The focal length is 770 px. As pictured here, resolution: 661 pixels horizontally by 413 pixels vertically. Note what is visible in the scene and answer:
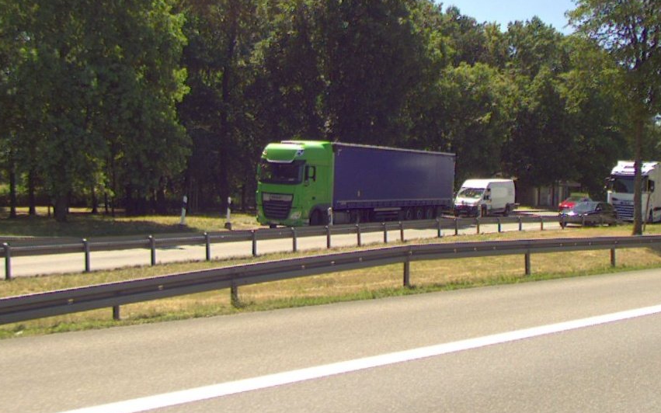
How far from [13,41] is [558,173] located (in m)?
54.4

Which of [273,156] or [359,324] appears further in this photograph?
[273,156]

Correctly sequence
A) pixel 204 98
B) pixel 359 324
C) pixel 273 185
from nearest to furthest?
pixel 359 324 → pixel 273 185 → pixel 204 98

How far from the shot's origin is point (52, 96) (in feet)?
89.0

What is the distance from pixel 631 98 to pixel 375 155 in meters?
12.7

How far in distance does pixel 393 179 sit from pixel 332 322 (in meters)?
31.0

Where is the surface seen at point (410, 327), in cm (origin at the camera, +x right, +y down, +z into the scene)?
(94, 138, 924)

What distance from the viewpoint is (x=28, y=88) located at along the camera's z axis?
1035 inches

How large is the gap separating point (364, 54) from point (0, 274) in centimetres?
3331

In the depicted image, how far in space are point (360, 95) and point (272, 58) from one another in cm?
555

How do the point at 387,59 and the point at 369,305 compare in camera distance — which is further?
the point at 387,59

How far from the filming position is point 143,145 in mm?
28632

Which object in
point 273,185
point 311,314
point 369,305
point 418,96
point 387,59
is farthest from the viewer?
point 418,96

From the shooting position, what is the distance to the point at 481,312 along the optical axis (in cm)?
1058

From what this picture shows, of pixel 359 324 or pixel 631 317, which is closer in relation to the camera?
pixel 359 324

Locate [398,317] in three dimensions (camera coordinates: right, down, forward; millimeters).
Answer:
(869, 1386, 10122)

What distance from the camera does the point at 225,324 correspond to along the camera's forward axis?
9.20 meters

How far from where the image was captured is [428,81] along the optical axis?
173 feet

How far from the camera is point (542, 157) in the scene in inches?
2814

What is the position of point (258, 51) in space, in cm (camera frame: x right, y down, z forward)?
(-429, -878, 4514)

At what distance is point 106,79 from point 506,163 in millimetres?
53829

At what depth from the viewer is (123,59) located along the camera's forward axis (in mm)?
30112

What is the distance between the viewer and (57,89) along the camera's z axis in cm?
2742
